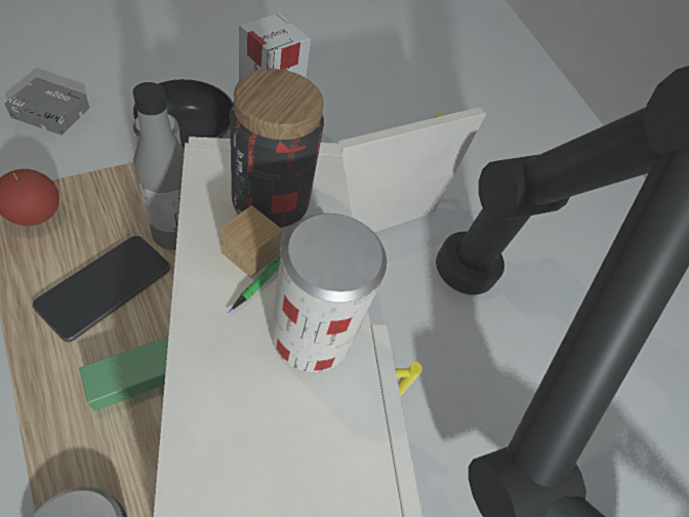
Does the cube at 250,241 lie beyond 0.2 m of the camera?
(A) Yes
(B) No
(A)

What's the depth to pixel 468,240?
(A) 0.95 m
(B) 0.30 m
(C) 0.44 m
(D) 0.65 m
(D)

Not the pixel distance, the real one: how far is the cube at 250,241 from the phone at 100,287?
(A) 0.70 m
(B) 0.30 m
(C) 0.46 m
(B)

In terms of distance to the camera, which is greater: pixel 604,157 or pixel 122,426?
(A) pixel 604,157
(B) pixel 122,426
(B)

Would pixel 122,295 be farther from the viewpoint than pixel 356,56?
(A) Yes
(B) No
(B)

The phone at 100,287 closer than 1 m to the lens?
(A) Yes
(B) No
(A)

